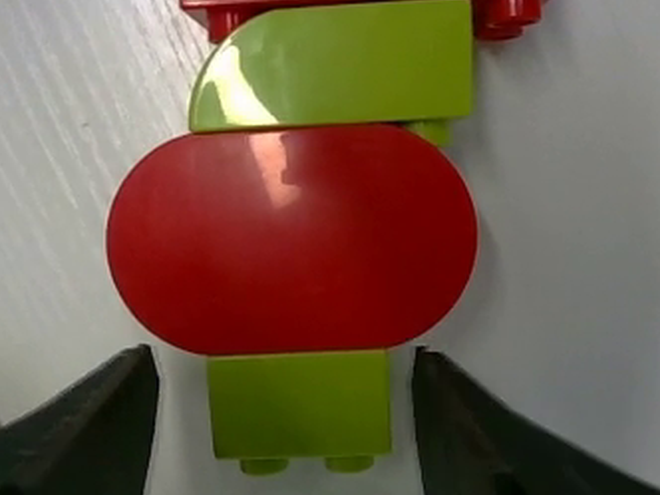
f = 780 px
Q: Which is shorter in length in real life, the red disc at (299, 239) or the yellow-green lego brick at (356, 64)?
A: yellow-green lego brick
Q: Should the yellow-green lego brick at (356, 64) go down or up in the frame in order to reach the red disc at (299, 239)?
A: down
